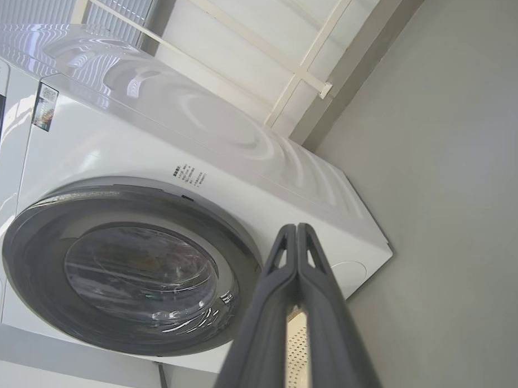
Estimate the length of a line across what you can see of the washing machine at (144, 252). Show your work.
Real size ~ 62.3 cm
Opposite edges: (122, 352), (184, 76)
Size in pixels = sqrt((184 - 122)**2 + (352 - 76)**2) = 283 px
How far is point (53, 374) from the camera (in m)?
1.33
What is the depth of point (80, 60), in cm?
43.5
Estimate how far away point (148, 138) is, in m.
0.39
